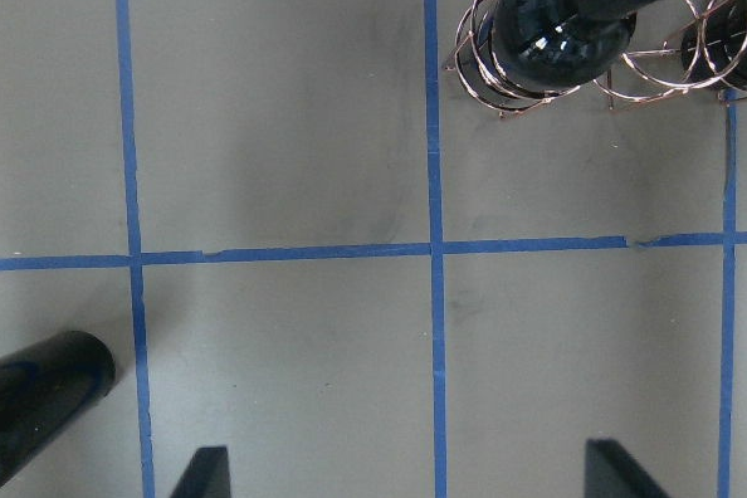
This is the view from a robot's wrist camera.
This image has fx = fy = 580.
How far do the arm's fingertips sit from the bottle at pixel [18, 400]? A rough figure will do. Approximately 12 inches
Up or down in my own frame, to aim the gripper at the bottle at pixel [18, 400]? Down
